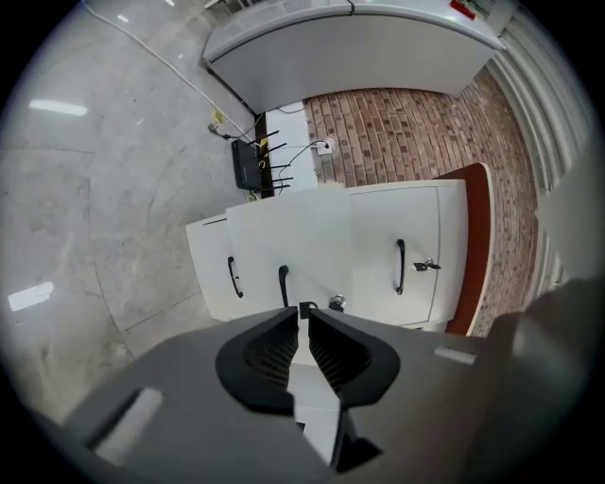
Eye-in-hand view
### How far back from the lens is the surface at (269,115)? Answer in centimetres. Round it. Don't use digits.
seventy-four centimetres

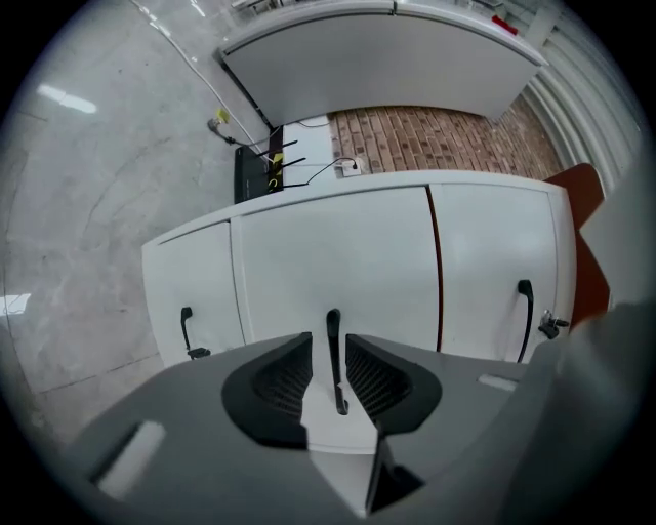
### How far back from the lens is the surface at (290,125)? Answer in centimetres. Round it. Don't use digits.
sixty-nine centimetres

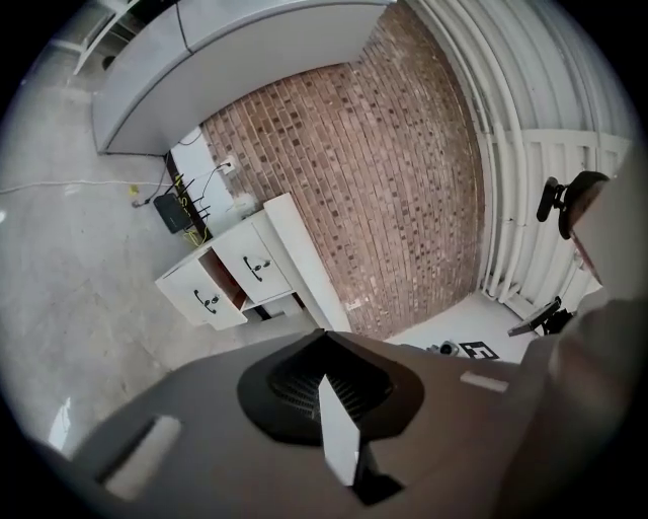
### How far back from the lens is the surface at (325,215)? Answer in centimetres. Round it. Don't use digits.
one hundred two centimetres

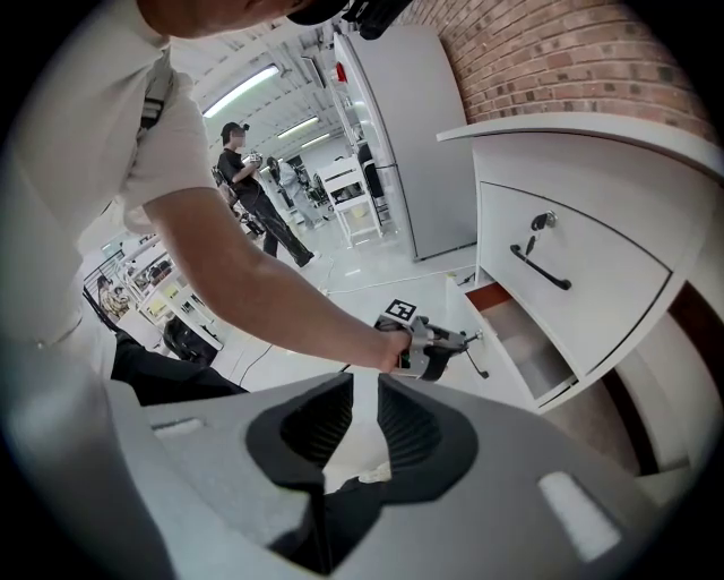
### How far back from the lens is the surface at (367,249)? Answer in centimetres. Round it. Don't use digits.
one hundred fifty-nine centimetres

